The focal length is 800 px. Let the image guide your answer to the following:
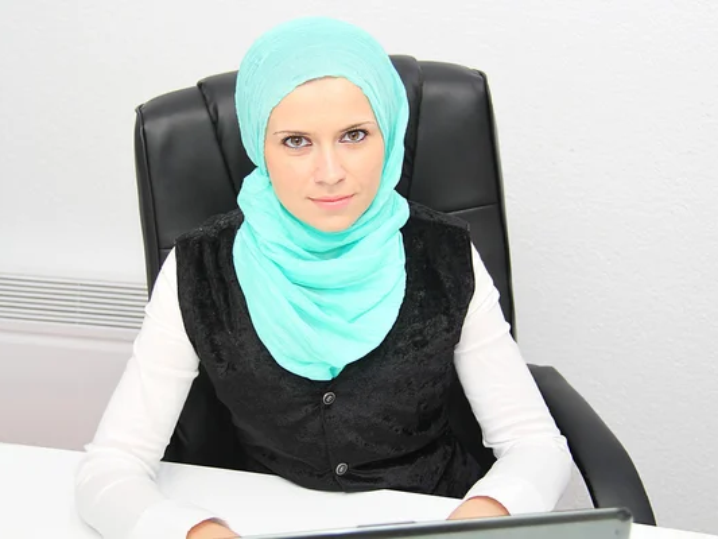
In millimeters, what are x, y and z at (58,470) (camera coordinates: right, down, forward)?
(-352, 236, 929)

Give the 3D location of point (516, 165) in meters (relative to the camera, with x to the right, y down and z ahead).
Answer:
(0.29, -0.19, 1.46)

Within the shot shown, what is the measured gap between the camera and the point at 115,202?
163 cm

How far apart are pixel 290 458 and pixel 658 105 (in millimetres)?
874

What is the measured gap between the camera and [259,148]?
3.08 feet

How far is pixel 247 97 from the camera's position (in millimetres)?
934

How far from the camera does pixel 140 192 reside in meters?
1.09

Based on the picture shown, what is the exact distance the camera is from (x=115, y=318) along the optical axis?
65.3 inches

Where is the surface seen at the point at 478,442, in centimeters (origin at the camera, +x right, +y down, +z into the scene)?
(18, 26, 119)

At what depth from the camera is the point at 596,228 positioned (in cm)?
148

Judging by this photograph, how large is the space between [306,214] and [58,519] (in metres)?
0.43

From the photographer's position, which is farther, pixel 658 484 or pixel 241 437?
pixel 658 484

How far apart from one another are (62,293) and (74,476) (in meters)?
0.83

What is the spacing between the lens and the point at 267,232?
0.97 meters

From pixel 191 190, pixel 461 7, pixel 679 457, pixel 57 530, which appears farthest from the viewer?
pixel 679 457

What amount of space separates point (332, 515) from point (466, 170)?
1.68 ft

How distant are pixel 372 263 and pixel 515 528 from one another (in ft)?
1.66

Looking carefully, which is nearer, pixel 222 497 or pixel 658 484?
pixel 222 497

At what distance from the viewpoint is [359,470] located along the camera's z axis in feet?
3.44

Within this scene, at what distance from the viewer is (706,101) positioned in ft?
4.48

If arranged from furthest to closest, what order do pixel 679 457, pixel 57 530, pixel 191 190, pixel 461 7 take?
pixel 679 457
pixel 461 7
pixel 191 190
pixel 57 530

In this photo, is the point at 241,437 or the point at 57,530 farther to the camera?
the point at 241,437

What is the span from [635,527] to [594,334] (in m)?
0.78
